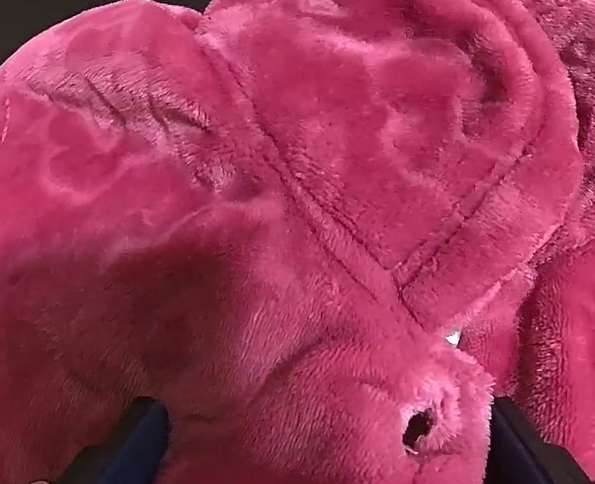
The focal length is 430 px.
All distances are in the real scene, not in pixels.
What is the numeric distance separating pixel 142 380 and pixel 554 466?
9.7cm

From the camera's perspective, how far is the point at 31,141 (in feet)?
0.387

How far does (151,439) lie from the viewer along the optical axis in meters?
0.085

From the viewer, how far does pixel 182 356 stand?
0.095 meters

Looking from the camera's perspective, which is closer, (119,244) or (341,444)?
(341,444)

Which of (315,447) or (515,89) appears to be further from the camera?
(515,89)

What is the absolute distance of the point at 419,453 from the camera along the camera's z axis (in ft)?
0.256

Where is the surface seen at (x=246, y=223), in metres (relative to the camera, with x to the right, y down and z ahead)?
(-0.012, -0.004, 0.101)

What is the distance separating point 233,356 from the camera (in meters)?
0.089

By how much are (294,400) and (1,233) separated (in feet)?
0.326

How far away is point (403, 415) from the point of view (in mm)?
79

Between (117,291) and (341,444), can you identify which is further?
(117,291)

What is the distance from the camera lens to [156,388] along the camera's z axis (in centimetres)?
9.6

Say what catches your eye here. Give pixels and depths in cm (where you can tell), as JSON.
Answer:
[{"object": "garment", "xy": [319, 107]}, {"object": "buttonhole", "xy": [420, 427], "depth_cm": 8.1}]

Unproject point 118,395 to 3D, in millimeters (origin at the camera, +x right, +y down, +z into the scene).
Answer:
(-46, 37, 96)

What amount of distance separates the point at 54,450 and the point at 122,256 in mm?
54

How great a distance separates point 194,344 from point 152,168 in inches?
1.96

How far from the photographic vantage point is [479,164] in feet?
0.366
